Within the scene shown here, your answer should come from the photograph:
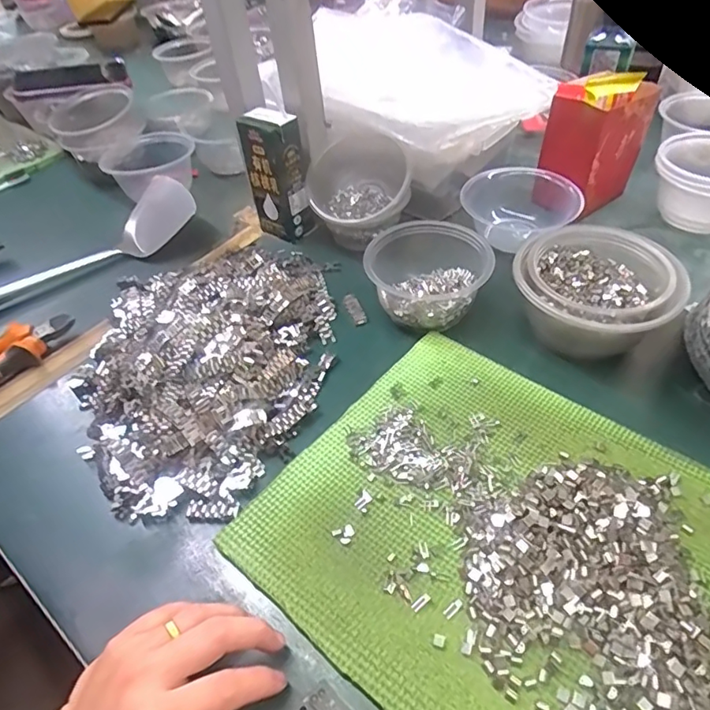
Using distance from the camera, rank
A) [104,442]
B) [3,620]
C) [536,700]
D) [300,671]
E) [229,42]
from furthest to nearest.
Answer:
[3,620]
[229,42]
[104,442]
[300,671]
[536,700]

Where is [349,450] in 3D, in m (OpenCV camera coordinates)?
(-0.004, 0.073, 0.409)

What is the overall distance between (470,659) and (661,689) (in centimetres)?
9.9

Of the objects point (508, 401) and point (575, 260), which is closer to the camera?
point (508, 401)

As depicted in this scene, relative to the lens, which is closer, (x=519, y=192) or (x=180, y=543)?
(x=180, y=543)

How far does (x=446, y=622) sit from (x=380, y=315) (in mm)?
296

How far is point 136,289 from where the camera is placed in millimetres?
568

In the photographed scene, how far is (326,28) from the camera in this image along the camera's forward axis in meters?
0.73

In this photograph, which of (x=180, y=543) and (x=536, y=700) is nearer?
(x=536, y=700)

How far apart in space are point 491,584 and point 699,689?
0.11 m

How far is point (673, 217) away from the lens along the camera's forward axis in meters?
0.58

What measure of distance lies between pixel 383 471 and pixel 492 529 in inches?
3.42

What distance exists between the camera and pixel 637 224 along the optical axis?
0.61m

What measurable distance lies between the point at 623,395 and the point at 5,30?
2.07 m

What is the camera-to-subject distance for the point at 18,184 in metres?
0.86

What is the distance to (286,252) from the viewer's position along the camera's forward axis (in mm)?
607

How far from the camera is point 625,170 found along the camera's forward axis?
2.035 ft

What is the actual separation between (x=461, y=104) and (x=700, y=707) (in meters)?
0.60

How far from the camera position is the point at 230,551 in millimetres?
363

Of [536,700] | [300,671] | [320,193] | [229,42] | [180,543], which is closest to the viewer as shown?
[536,700]

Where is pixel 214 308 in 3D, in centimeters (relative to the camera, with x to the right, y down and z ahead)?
(-12.9, -4.3, 49.1)

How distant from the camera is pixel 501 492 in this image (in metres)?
0.37

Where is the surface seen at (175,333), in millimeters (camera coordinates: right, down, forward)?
(-159, -19, 471)
